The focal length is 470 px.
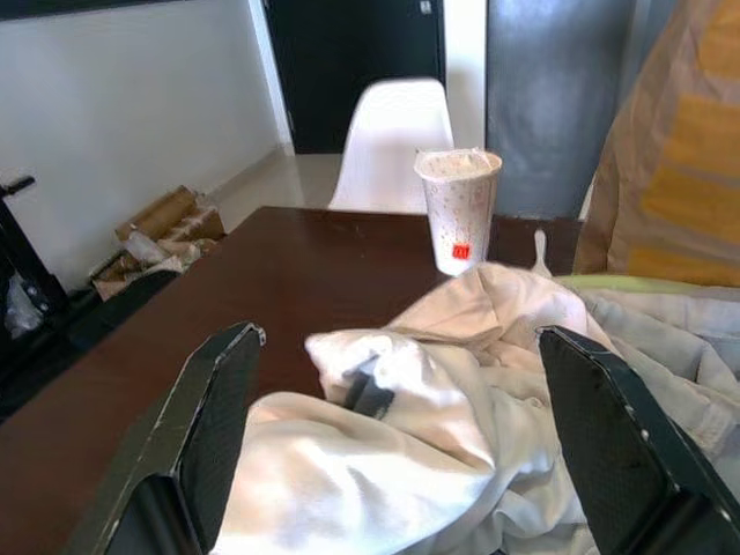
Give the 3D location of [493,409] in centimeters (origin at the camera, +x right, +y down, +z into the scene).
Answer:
(5.3, 5.9, 21.4)

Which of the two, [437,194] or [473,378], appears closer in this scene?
[473,378]

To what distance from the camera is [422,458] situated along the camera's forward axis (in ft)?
0.570

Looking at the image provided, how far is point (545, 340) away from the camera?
0.113 m

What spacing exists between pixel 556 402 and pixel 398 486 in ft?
0.276

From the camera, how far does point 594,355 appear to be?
0.092 m

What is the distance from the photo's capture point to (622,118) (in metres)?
0.315

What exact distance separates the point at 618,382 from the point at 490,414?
13.1 centimetres

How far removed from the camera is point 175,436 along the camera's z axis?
7.3cm

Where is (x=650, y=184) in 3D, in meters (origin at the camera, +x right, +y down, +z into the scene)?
(0.165, -0.056, 0.287)

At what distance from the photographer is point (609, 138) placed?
1.110 feet

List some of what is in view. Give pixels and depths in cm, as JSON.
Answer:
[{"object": "white garment", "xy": [382, 464], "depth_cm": 17.1}]

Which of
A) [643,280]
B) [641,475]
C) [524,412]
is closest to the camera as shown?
[641,475]

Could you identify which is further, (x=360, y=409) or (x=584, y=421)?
(x=360, y=409)

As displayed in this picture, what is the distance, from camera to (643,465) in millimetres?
73

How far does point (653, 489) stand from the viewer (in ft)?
0.230

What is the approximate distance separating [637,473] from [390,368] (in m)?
0.143

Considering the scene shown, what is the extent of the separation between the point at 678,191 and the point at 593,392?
0.242m
